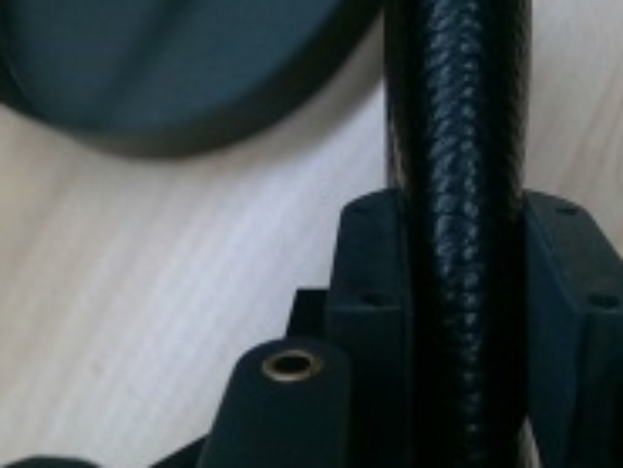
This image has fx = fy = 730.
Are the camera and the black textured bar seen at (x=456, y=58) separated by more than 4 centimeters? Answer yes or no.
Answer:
yes
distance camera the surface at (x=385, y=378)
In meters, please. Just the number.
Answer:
0.078
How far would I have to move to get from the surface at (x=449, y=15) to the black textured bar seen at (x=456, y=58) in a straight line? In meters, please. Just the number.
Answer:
0.006
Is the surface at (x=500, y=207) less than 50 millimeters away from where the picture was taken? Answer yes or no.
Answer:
no
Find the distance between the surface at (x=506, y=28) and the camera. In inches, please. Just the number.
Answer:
3.7
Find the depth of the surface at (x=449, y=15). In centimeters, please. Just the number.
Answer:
9.5
